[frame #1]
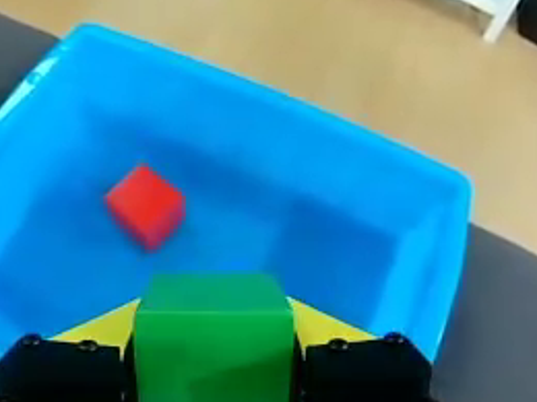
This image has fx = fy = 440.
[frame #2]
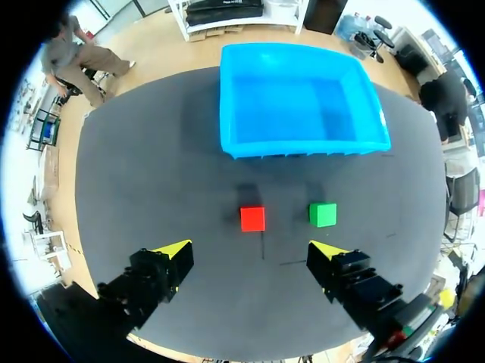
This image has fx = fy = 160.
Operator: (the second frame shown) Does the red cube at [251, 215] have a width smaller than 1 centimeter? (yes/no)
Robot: No.
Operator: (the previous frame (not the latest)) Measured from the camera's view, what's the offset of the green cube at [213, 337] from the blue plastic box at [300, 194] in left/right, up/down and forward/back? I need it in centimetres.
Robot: Left 4.5 centimeters, then down 1.5 centimeters, then back 16.2 centimeters.
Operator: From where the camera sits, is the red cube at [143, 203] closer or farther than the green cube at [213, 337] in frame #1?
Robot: Farther.
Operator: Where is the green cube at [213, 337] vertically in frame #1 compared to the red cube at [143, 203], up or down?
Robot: Down.
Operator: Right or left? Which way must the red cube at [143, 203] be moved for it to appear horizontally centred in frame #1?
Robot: Right.
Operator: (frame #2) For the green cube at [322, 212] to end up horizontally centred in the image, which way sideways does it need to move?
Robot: Left.
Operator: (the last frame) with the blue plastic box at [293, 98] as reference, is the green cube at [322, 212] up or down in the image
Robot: Down.
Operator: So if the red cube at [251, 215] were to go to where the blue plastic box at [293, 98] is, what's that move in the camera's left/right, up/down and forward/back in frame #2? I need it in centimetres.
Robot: Right 6.8 centimeters, then up 17.7 centimeters, then forward 3.1 centimeters.
